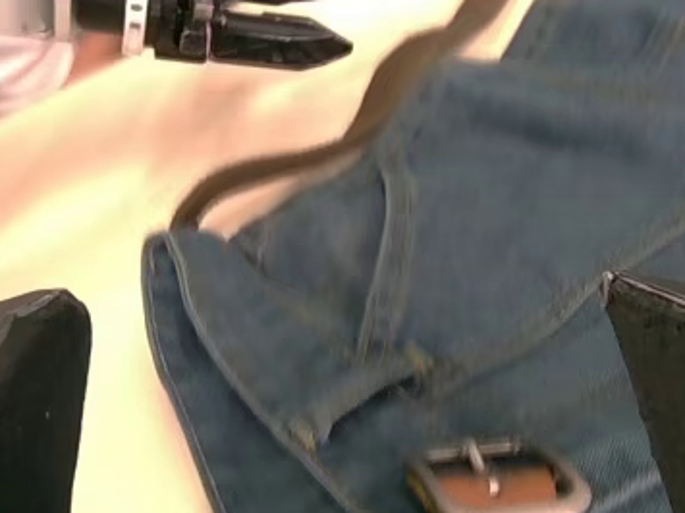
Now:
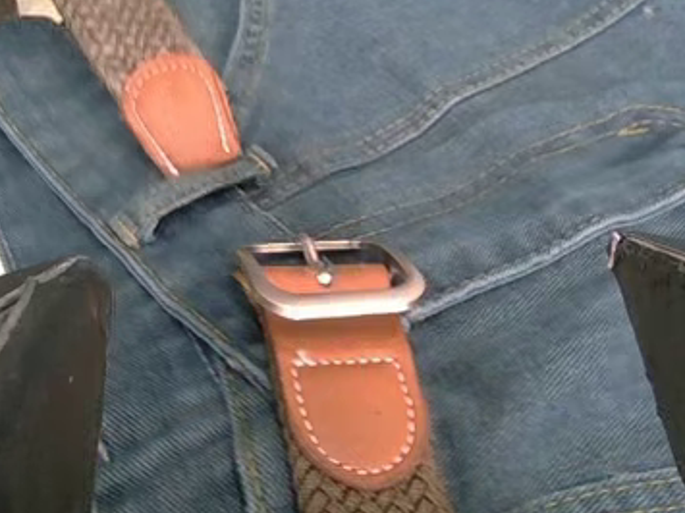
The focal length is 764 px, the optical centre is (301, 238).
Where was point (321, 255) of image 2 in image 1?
[486, 462]
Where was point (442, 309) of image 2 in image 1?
[608, 512]
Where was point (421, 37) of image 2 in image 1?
[550, 222]
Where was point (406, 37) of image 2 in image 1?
[536, 224]
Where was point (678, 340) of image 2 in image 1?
on the gripper
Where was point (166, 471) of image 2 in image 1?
out of view
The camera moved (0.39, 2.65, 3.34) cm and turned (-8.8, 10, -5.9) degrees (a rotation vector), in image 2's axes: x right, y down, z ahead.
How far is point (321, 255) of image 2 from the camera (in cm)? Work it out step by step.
Match in image 1: (486, 462)
Lens distortion: small
Without the rotation = (486, 462) rotated by (8.8, -10, 5.9) degrees = (329, 345)
Shift in y = 345 - 255 = 90 px
Pixels from centre = 345 - 238 = 107 px
Depth = (focal length × move down - pixels from centre × move ahead) / shift = (764 × 2.65 - 107 × 3.34) / 90 = (2024.6 - 357.38) / 90 = 1667.22 / 90 = 18.5 cm
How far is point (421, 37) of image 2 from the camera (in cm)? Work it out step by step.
Match in image 1: (550, 222)
Lens distortion: small
Without the rotation = (550, 222) rotated by (8.8, -10, 5.9) degrees = (417, 125)
Shift in y = 125 - 37 = 88 px
Pixels from centre = 125 - 238 = -113 px
Depth = (focal length × move down - pixels from centre × move ahead) / shift = (764 × 2.65 - (-113) × 3.34) / 88 = (2024.6 - (-377.42)) / 88 = 2402.02 / 88 = 27.3 cm
